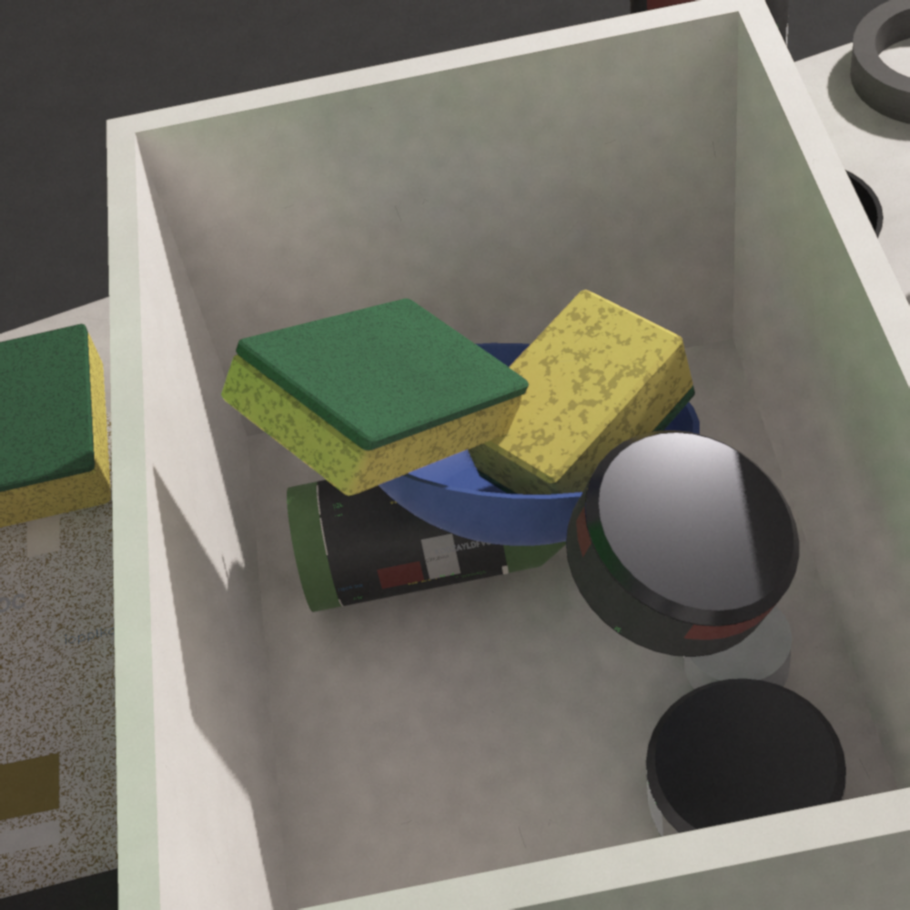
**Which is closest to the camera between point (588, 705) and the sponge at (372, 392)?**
The sponge at (372, 392)

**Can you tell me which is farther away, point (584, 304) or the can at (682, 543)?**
Point (584, 304)

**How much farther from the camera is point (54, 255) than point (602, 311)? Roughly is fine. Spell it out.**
Fifty-two inches

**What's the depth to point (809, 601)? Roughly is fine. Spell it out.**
Thirty inches

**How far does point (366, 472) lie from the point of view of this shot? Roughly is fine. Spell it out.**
Twenty-two inches

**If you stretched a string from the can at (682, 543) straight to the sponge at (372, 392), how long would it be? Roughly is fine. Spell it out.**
Five inches

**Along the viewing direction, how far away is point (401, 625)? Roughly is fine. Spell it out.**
Thirty inches

